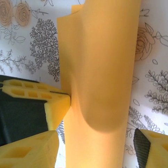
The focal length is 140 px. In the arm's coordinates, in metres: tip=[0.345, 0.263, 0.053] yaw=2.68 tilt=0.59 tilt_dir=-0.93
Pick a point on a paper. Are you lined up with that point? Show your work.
Paper: pixel (101, 77)
Going straight down, the gripper lands at: (108, 124)
Offset right in the picture ≈ -0.003 m
Offset up in the picture ≈ 0.038 m
Picture right, in the arm's axes = (cos(yaw), sin(yaw)) = (cos(2.68), sin(2.68)) = (-0.895, 0.445)
Picture up, in the arm's axes = (-sin(yaw), cos(yaw)) = (-0.445, -0.895)
Move = offset right × picture right + offset up × picture up = -0.003 × (-0.895, 0.445) + 0.038 × (-0.445, -0.895) = (-0.014, -0.035) m
Target = tip + move = (0.345, 0.263) + (-0.014, -0.035) = (0.331, 0.228) m
Length of the move = √((-0.014)² + (-0.035)²) = 0.038 m
Lined up (within 0.02 m)? 0.038 ≥ 0.02, so no
